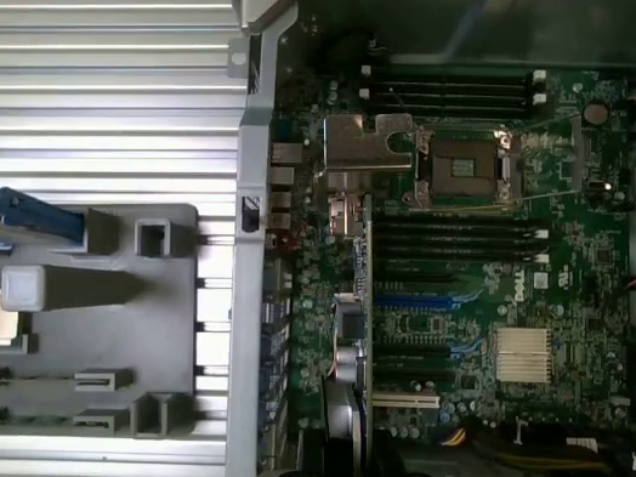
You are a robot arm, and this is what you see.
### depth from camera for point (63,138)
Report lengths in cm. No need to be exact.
around 45 cm

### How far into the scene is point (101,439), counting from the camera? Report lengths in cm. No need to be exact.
around 42 cm

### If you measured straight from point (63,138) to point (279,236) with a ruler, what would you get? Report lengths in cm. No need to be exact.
around 23 cm

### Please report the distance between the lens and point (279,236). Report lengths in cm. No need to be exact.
around 40 cm

